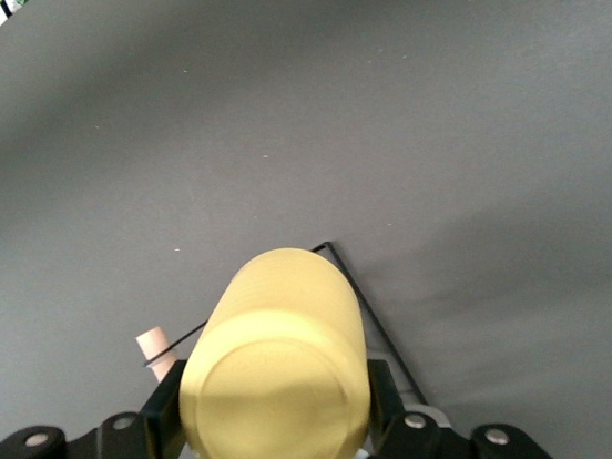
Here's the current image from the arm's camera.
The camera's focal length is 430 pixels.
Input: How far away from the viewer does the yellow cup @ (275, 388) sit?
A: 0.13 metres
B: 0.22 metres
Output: A
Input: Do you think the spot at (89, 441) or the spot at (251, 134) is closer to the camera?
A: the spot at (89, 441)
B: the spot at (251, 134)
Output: A
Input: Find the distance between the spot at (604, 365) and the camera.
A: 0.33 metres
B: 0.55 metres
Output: A
